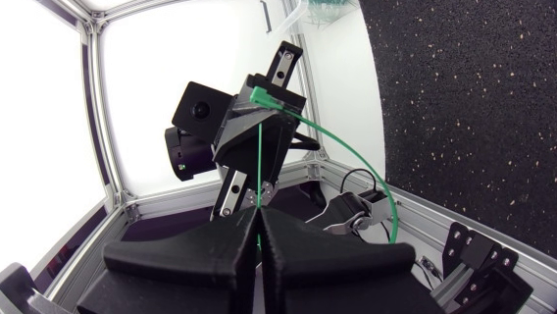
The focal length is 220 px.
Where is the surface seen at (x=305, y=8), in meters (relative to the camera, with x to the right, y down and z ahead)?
(0.059, -0.291, 0.367)

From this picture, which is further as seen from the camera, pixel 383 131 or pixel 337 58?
pixel 337 58

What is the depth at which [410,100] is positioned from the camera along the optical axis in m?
0.372

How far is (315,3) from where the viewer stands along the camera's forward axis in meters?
0.385

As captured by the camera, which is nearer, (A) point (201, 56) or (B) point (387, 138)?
(B) point (387, 138)

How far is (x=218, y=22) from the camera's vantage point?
0.669 meters

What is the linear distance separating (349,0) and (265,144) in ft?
1.628

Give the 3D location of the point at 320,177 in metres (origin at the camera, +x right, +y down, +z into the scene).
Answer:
(0.154, 0.074, 0.814)

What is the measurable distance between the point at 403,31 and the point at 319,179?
0.590 meters

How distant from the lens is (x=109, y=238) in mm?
477

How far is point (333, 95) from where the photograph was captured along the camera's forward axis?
67.1 centimetres

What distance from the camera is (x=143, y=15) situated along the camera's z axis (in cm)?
57.6

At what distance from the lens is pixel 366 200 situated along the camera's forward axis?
1.538 feet

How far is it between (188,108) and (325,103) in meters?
0.616

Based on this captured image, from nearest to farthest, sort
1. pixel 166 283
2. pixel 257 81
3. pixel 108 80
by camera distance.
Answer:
1. pixel 166 283
2. pixel 257 81
3. pixel 108 80

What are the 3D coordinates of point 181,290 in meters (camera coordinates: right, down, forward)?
(-0.019, 0.027, 0.036)

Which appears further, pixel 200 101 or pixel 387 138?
pixel 387 138

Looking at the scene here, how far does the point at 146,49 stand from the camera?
61.1cm

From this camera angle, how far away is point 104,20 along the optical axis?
0.498 metres

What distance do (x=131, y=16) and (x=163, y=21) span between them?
0.136m

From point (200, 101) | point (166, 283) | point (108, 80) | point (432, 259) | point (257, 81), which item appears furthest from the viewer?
point (108, 80)

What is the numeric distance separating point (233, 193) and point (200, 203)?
0.622 meters

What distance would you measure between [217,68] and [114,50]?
0.404 metres
